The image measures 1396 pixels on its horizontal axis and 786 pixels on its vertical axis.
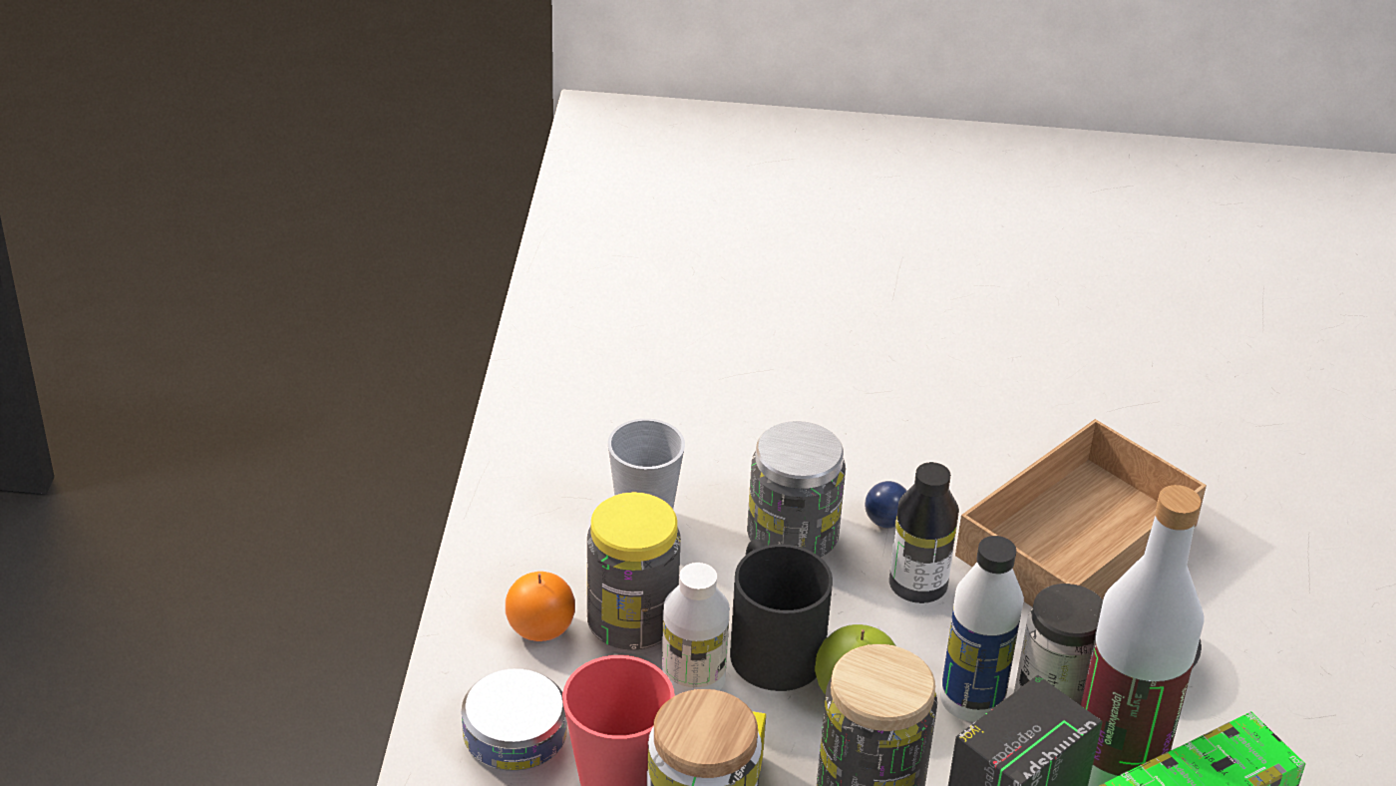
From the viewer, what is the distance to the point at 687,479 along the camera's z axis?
202.1cm

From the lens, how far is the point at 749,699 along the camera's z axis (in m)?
1.812

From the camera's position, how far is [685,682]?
5.898ft

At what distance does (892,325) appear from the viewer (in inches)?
87.08

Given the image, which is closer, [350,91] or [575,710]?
[575,710]

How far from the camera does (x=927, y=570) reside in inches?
74.01

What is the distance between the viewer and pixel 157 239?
3462 mm

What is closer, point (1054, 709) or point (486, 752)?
point (1054, 709)

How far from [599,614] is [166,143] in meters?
2.107

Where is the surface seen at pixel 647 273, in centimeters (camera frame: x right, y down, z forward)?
(-5.2, -12.4, 226.6)

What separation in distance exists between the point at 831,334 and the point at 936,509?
1.282 feet

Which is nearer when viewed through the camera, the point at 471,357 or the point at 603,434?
the point at 603,434

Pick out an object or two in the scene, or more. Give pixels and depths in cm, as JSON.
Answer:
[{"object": "can", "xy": [514, 719], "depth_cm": 174.0}, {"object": "bottle", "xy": [695, 631], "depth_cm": 175.8}]

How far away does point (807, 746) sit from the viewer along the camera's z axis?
1.774 metres

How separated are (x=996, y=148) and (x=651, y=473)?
0.777 m

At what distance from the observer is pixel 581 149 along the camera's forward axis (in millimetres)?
2443

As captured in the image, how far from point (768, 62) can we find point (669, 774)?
1115 mm

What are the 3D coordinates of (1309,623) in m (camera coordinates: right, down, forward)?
(0.535, 0.202, 1.902)
